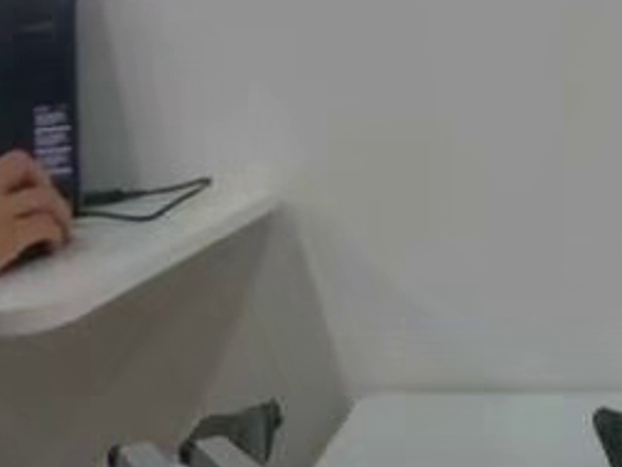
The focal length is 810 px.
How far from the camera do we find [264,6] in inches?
30.28

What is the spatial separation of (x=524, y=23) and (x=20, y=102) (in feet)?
1.612

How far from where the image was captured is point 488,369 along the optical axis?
753 millimetres

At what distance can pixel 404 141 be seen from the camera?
74.3cm

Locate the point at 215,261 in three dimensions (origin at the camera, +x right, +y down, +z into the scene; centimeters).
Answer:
(-9.4, 2.8, 83.7)

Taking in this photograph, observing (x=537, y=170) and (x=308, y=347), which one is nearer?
(x=537, y=170)

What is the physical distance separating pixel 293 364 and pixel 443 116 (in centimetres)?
29.3

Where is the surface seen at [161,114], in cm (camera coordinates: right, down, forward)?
(-14.7, -11.9, 83.1)

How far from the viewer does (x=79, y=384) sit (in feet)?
3.052

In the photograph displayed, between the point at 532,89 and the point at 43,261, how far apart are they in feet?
1.377

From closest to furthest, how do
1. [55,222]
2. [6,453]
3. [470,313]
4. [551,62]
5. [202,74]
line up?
[55,222]
[551,62]
[470,313]
[202,74]
[6,453]

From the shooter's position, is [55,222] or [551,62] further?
[551,62]

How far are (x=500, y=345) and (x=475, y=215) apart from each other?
12.5 cm

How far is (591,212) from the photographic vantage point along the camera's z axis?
0.692 metres

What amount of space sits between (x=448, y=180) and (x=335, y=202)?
0.370 ft

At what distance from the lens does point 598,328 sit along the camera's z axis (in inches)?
27.87

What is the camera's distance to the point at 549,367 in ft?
2.397

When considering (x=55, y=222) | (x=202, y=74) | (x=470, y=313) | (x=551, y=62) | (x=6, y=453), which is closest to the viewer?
(x=55, y=222)

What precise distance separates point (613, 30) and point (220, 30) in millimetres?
367

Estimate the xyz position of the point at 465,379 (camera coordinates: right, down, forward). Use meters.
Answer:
(0.149, 0.140, 0.763)

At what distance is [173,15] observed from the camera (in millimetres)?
806

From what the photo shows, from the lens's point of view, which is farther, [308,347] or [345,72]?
[308,347]

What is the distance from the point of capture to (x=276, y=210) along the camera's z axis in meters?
0.803
